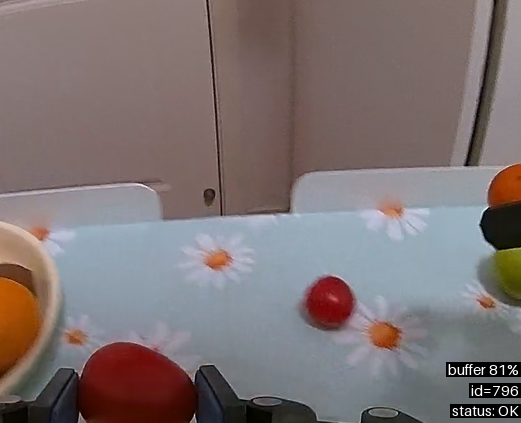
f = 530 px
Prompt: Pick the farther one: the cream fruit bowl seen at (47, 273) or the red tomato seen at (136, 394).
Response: The cream fruit bowl

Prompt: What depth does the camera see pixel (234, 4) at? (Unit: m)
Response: Approx. 1.178 meters

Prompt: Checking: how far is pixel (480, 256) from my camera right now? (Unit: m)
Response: Approx. 0.402 meters

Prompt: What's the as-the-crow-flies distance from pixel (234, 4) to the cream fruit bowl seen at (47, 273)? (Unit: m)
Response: Approx. 1.005 meters

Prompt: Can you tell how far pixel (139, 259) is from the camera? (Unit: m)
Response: Approx. 0.389 meters

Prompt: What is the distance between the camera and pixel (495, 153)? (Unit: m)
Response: Approx. 0.520 meters

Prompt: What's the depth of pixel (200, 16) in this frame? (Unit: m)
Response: Approx. 1.184 meters

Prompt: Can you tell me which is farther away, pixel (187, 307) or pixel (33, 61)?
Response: Pixel (33, 61)

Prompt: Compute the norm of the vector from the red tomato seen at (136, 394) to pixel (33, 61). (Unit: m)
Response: Approx. 1.241 meters

